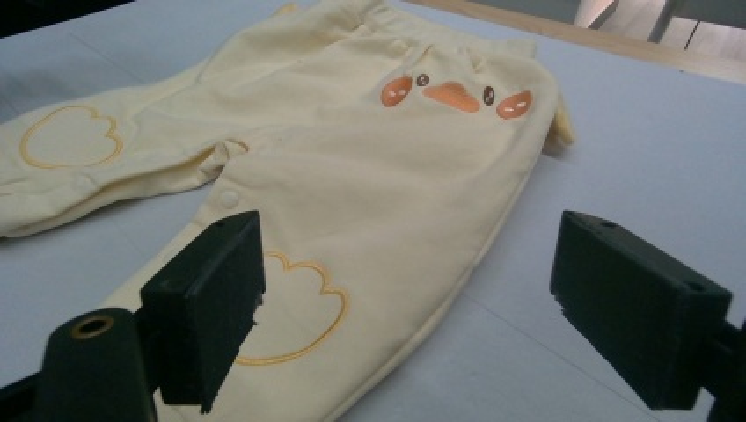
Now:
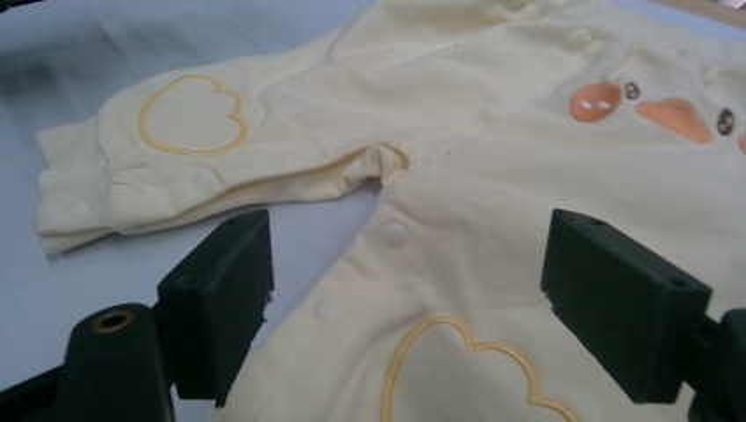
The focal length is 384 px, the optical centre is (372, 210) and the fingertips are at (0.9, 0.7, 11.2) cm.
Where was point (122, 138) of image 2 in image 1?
[4, 161]
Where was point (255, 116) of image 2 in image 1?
[129, 133]
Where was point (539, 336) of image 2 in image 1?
[335, 252]
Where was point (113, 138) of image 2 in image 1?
out of view
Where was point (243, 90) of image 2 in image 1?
[119, 114]
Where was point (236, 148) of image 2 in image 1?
[113, 159]
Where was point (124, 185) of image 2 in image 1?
[5, 196]
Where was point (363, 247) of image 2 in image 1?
[205, 211]
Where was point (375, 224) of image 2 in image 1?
[214, 194]
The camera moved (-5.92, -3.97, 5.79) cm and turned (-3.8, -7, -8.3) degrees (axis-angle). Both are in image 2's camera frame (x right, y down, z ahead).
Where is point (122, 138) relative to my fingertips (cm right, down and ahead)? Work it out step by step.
Same point in image 1: (4, 161)
Lens distortion: small
Corrected for the turn = (4, 161) rotated by (3.8, 7, 8.3) degrees = (92, 96)
Disparity in y = 96 - 138 = -42 px
Pixels from centre = 96 - 210 = -114 px
Depth = (focal length · move down - pixels from centre · move ahead) / disparity = (384 · (-3.97) - (-114) · 5.79) / (-42) = (-1524.48 - (-660.06)) / (-42) = -864.42 / (-42) = 20.6 cm
Right of the camera ≈ -13.6 cm
Down from the camera ≈ -3.9 cm
From the fingertips = (right, down, depth) - fingertips = (-13.6, -3.9, 20.6) - (0.9, 0.7, 11.2) = (-14.5, -4.6, 9.4) cm
If I closed now, would that point be between the fingertips? no
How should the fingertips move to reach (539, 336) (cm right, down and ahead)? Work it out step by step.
Same point in image 1: (335, 252)
Lens distortion: small
Corrected for the turn = (335, 252) rotated by (3.8, 7, 8.3) degrees = (378, 224)
Disparity in x = 378 - 539 = -161 px
Pixels from centre = 378 - 372 = 6 px
Depth = (focal length · move right - pixels from centre · move ahead) / disparity = (384 · (-5.92) - 6 · 5.79) / (-161) = (-2273.28 - 34.74) / (-161) = -2308.02 / (-161) = 14.3 cm
Right of the camera = (x - centre x) · depth / focal length = (539 - 372) · 14.3 / 384 = 6.2 cm
Down from the camera = (y - centre y) · depth / focal length = (336 - 210) · 14.3 / 384 = 4.7 cm
From the fingertips = (right, down, depth) - fingertips = (6.2, 4.7, 14.3) - (0.9, 0.7, 11.2) = (5.3, 4.0, 3.1) cm
If I closed now, would that point be between the fingertips? no
